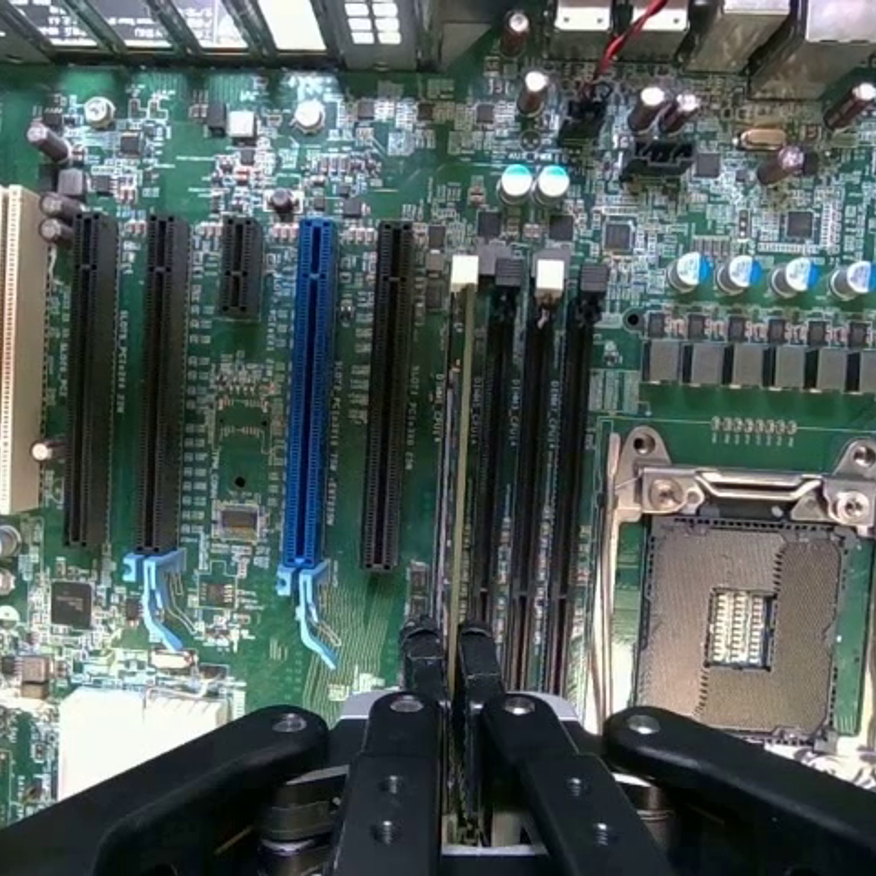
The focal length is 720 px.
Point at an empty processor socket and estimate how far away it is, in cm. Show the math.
Position in the image: (745, 604)
Edges: (649, 618), (823, 634)
Size in pixels = sqrt((823 - 649)^2 + (634 - 618)^2) = 175 px
Physical size: about 4.5 cm
Distance = focal length * physical size / size in pixels = 720 * 4.5 / 175 = 18.5 cm
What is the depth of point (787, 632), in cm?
18.6
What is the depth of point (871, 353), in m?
0.176
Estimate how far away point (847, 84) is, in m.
0.181
